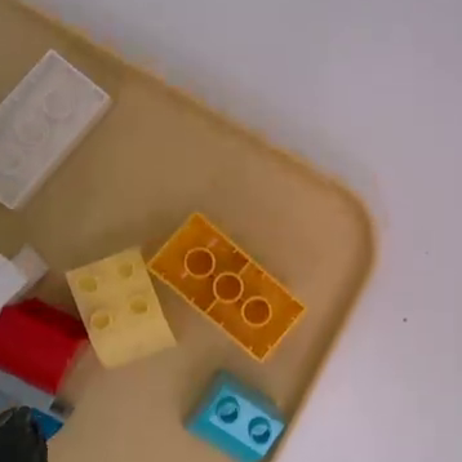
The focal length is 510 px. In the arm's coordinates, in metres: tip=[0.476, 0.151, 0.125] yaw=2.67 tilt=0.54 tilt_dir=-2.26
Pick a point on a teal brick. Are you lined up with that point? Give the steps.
Teal brick: pixel (238, 418)
Spot straight below the gripper: (243, 355)
Offset right in the picture ≈ -0.003 m
Offset up in the picture ≈ -0.025 m
Picture right, in the arm's axes = (cos(yaw), sin(yaw)) = (cos(2.67), sin(2.67)) = (-0.891, 0.454)
Picture up, in the arm's axes = (-sin(yaw), cos(yaw)) = (-0.454, -0.891)
Move = offset right × picture right + offset up × picture up = -0.003 × (-0.891, 0.454) + (-0.025) × (-0.454, -0.891) = (0.014, 0.021) m
Goal = tip + move = (0.476, 0.151) + (0.014, 0.021) = (0.490, 0.172) m
Distance to move = √(0.014² + 0.021²) = 0.025 m
Lined up (within 0.02 m)? 0.025 ≥ 0.02, so no
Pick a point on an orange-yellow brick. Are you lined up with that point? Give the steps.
Orange-yellow brick: pixel (227, 288)
Spot straight below the gripper: (243, 355)
Offset right in the picture ≈ -0.007 m
Offset up in the picture ≈ 0.029 m
Picture right, in the arm's axes = (cos(yaw), sin(yaw)) = (cos(2.67), sin(2.67)) = (-0.891, 0.454)
Picture up, in the arm's axes = (-sin(yaw), cos(yaw)) = (-0.454, -0.891)
Move = offset right × picture right + offset up × picture up = -0.007 × (-0.891, 0.454) + 0.029 × (-0.454, -0.891) = (-0.007, -0.029) m
Goal = tip + move = (0.476, 0.151) + (-0.007, -0.029) = (0.469, 0.122) m
Distance to move = √((-0.007)² + (-0.029)²) = 0.030 m
Lined up (within 0.02 m)? 0.030 ≥ 0.02, so no
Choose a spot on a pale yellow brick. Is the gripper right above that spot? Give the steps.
Pale yellow brick: pixel (121, 307)
Spot straight below the gripper: (243, 355)
Offset right in the picture ≈ -0.051 m
Offset up in the picture ≈ 0.021 m
Picture right, in the arm's axes = (cos(yaw), sin(yaw)) = (cos(2.67), sin(2.67)) = (-0.891, 0.454)
Picture up, in the arm's axes = (-sin(yaw), cos(yaw)) = (-0.454, -0.891)
Move = offset right × picture right + offset up × picture up = -0.051 × (-0.891, 0.454) + 0.021 × (-0.454, -0.891) = (0.036, -0.042) m
Goal = tip + move = (0.476, 0.151) + (0.036, -0.042) = (0.512, 0.109) m
Distance to move = √(0.036² + (-0.042)²) = 0.055 m
Lined up (within 0.02 m)? 0.055 ≥ 0.02, so no
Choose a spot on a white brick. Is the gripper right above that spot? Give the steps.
White brick: pixel (40, 130)
Spot straight below the gripper: (243, 355)
Offset right in the picture ≈ -0.088 m
Offset up in the picture ≈ 0.098 m
Picture right, in the arm's axes = (cos(yaw), sin(yaw)) = (cos(2.67), sin(2.67)) = (-0.891, 0.454)
Picture up, in the arm's axes = (-sin(yaw), cos(yaw)) = (-0.454, -0.891)
Move = offset right × picture right + offset up × picture up = -0.088 × (-0.891, 0.454) + 0.098 × (-0.454, -0.891) = (0.034, -0.127) m
Goal = tip + move = (0.476, 0.151) + (0.034, -0.127) = (0.510, 0.024) m
Distance to move = √(0.034² + (-0.127)²) = 0.131 m
Lined up (within 0.02 m)? 0.131 ≥ 0.02, so no
